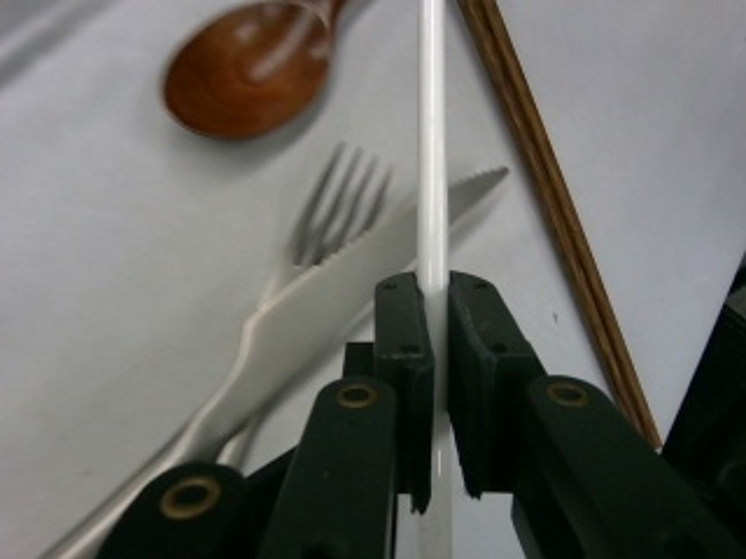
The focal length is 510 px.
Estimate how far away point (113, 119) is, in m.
0.16
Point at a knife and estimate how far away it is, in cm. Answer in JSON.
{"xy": [315, 306], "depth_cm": 14.6}
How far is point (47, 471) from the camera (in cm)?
13.1
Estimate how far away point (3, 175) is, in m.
0.15
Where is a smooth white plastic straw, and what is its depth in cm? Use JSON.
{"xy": [432, 227], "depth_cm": 10.2}
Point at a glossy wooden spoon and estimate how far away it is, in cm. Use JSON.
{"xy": [245, 75], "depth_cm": 15.4}
